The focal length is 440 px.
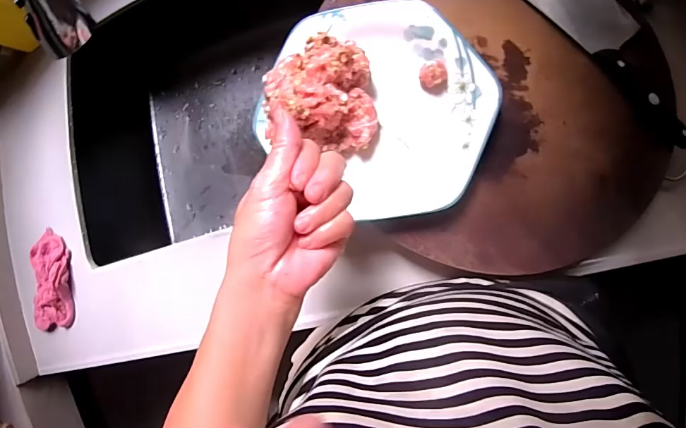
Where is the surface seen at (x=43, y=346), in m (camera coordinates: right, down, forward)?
(-0.467, 0.173, 0.528)

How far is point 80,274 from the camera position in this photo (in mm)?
508

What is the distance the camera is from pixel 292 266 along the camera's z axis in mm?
270

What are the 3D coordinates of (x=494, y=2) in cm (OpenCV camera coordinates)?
(13.9, -21.5, 37.2)

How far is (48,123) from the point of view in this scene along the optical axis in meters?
0.520

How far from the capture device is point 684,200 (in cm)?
36.3

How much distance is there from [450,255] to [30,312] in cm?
60.0

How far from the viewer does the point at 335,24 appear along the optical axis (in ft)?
1.233

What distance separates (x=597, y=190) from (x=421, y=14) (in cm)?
22.8

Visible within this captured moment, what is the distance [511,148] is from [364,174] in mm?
136

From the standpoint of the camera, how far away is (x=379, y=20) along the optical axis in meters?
0.371

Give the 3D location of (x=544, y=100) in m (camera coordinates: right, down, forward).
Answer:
(0.183, -0.114, 0.368)

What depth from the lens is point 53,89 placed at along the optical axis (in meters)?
0.520

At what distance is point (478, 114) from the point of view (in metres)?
0.356

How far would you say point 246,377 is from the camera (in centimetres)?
27.3
